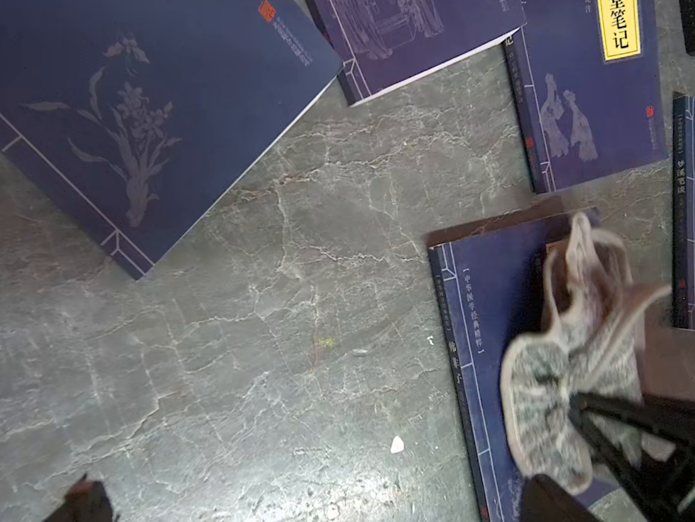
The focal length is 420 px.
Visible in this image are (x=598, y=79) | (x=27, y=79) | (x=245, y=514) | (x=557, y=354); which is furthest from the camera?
(x=598, y=79)

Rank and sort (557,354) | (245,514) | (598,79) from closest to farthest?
1. (245,514)
2. (557,354)
3. (598,79)

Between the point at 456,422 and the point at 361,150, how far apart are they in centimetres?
16.3

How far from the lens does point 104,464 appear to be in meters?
0.176

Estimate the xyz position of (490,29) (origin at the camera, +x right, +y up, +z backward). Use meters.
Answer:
(0.087, 0.135, -0.269)

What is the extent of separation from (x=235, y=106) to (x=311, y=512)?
0.630 ft

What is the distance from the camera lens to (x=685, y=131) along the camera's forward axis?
1.238 feet

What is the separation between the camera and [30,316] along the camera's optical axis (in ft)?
0.545

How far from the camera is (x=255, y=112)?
18.9 cm

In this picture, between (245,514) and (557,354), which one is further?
(557,354)

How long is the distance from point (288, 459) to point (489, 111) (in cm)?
23.8

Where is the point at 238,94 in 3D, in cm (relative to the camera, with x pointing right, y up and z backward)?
(-5.0, 7.0, -18.6)

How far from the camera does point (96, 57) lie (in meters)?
0.169

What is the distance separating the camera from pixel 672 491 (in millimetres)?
242

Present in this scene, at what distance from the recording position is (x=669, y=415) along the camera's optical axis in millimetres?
246

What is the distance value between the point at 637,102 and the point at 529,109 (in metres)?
0.108

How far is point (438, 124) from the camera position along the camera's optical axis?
10.60 inches

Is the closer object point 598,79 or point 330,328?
point 330,328

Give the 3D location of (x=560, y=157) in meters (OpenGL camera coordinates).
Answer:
(0.146, 0.067, -0.304)

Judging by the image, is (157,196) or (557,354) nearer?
(157,196)

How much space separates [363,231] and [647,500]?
212 millimetres

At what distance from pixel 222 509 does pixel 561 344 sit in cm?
20.4

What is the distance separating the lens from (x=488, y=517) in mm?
260
